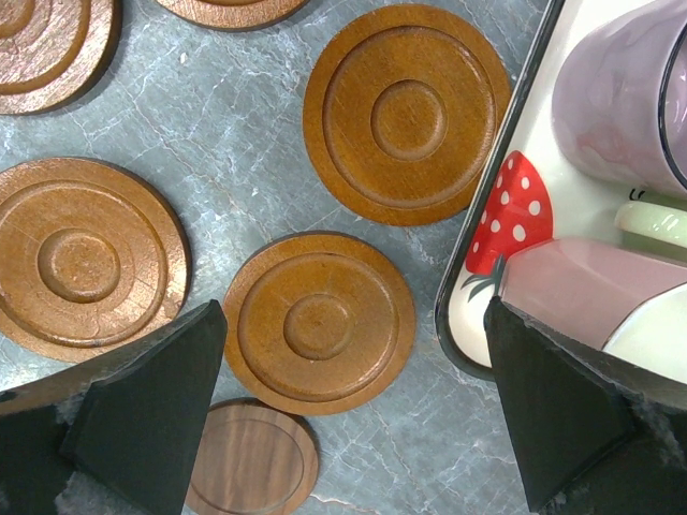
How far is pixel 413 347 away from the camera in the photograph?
11.05 inches

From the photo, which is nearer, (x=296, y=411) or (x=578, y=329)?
(x=578, y=329)

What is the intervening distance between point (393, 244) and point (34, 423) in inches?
8.39

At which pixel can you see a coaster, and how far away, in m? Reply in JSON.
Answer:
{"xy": [320, 323], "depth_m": 0.265}

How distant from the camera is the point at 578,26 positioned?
0.24 m

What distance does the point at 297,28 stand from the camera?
0.756 feet

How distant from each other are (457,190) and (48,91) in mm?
206

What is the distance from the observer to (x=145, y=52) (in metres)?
0.23

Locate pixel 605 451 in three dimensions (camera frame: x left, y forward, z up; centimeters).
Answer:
(-4.4, 7.6, -3.3)

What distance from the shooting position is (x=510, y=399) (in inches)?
4.91

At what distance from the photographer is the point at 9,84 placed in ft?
0.72

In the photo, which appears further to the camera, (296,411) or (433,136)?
(296,411)

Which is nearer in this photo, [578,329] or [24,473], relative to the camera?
[24,473]

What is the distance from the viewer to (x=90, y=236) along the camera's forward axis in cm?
24.3

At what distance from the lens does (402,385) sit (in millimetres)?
287

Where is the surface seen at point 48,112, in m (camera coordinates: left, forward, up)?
(0.144, 0.230, 0.071)

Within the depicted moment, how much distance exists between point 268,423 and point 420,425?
9.6 centimetres

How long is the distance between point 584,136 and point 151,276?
0.755 feet
